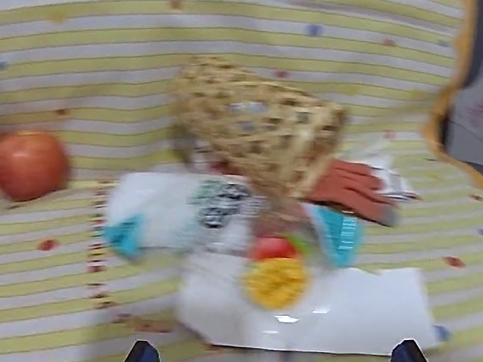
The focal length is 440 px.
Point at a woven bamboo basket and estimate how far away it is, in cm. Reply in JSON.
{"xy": [274, 133], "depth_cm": 30.8}
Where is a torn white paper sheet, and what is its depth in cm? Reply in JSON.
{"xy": [353, 312], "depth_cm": 27.7}
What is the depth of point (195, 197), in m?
0.293
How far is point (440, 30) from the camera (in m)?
0.474
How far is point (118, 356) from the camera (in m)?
0.236
